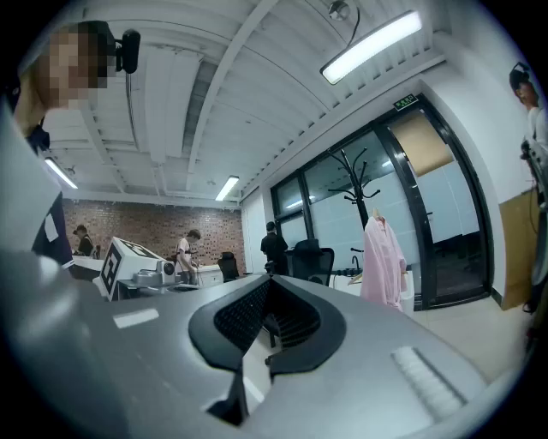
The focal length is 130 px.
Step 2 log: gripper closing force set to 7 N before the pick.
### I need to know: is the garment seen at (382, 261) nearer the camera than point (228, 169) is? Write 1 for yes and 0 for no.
1

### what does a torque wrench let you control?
How tightly a fastener is turned.

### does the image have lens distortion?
Yes, strong fisheye distortion with dark corners.

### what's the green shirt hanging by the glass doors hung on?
It's pink, not green; it's on the coat rack.

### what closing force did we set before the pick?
The closing force was set to 7 N.

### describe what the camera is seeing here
A wide fisheye view of an office-like room with several people, a brick wall at the back, glass doors, clothing on a stand, and a dark gripper over a grey surface in front.

